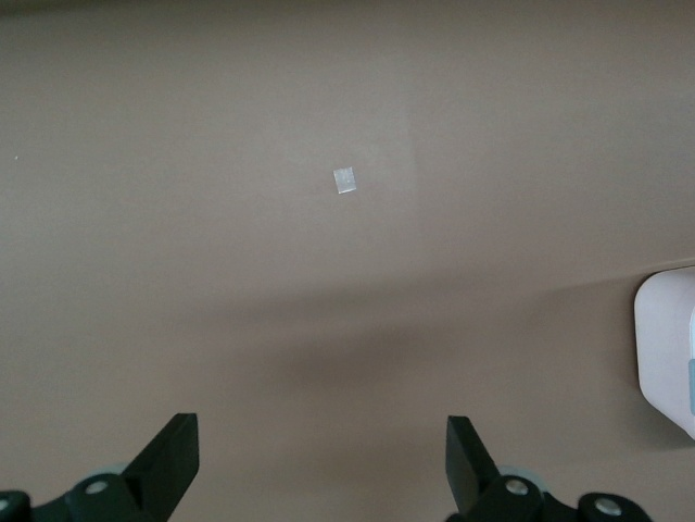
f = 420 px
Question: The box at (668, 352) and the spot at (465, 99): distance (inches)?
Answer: 15.6

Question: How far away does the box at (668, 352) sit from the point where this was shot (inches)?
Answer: 19.9

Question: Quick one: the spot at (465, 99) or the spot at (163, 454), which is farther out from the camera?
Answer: spot at (465, 99)

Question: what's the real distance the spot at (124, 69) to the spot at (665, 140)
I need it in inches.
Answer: 27.3

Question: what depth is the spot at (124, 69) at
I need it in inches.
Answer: 20.5

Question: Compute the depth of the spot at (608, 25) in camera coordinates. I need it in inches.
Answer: 20.4

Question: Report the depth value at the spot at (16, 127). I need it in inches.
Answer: 20.8

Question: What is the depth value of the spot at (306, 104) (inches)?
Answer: 20.8

